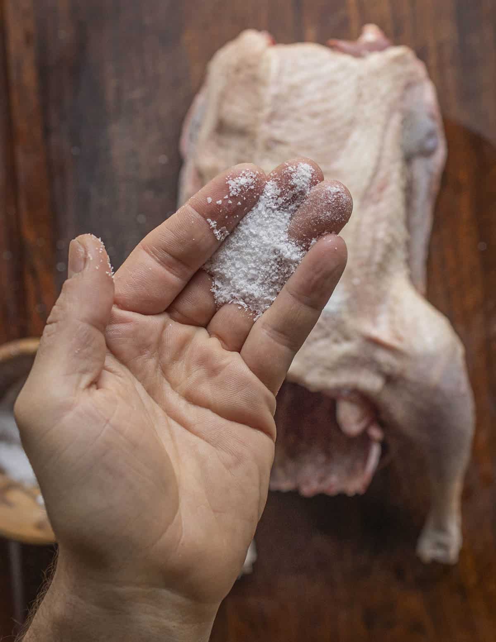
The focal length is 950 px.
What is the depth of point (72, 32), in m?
0.939
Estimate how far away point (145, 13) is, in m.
0.933
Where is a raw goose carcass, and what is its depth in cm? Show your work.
Position in the image: (384, 271)
Endpoints: (303, 44), (426, 560)
Apparent size = sqrt((426 - 303)^2 + (560 - 44)^2) = 530 px
Actual size ≈ 46.0 cm
Distance = focal length * actual size / apparent size = 950 * 46.0 / 530 = 82.5 cm
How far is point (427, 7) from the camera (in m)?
0.931
